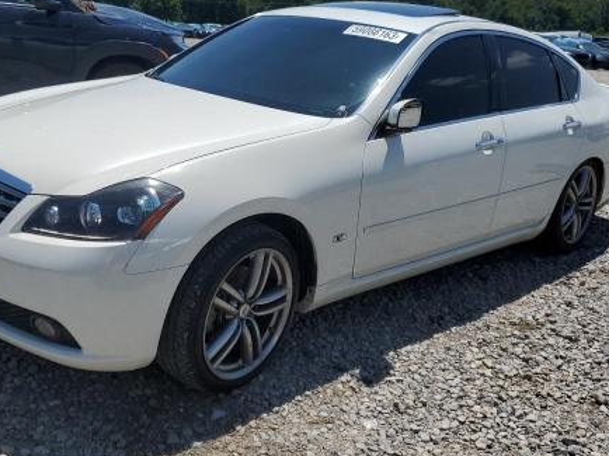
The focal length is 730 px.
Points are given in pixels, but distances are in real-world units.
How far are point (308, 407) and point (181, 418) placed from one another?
57 centimetres

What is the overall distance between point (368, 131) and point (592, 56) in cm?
3471

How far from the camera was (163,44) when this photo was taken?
7.36 m

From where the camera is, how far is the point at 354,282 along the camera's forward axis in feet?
12.1

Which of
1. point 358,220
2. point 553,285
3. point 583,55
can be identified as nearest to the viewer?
point 358,220

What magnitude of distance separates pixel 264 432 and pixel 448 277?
7.16 feet

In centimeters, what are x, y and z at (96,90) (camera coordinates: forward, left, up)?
(408, 118, 78)

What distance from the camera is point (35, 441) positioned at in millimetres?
2815

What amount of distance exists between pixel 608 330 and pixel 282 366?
6.84ft

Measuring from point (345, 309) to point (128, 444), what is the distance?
5.47 feet

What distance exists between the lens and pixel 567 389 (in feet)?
12.3

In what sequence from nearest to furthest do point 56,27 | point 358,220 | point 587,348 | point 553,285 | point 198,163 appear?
point 198,163, point 358,220, point 587,348, point 553,285, point 56,27

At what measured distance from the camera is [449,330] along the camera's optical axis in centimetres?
419

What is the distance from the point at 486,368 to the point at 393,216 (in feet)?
3.00

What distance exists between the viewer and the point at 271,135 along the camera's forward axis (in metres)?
3.27

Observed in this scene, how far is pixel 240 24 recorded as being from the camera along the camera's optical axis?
476 cm

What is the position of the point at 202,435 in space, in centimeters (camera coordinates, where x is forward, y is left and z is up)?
(300, 41, -84)

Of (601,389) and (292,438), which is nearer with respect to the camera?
(292,438)

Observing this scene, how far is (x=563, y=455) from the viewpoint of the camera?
3.24 m

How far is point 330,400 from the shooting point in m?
3.36

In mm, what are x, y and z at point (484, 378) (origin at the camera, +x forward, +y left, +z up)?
(3745, -893, -744)

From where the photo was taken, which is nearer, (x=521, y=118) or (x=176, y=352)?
(x=176, y=352)

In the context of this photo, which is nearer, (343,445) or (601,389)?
(343,445)
